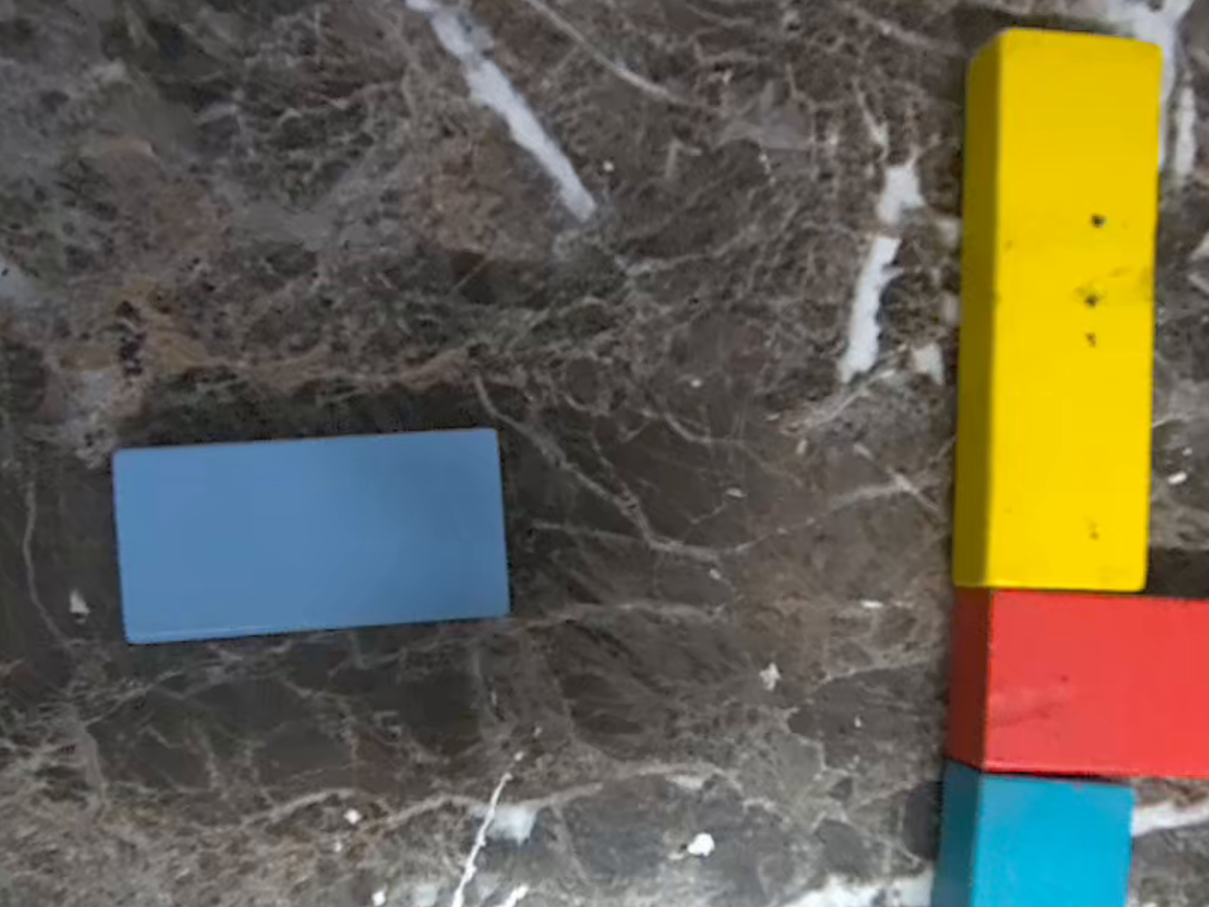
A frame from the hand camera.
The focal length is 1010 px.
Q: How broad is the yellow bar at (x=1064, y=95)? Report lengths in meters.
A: 0.032 m.
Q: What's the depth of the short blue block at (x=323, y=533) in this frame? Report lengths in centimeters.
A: 16.2 cm.
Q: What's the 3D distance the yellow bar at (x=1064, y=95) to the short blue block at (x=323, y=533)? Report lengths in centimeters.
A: 14.3 cm.
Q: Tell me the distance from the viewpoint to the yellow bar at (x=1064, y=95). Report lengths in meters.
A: 0.173 m.
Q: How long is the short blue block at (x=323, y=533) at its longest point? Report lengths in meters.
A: 0.060 m.
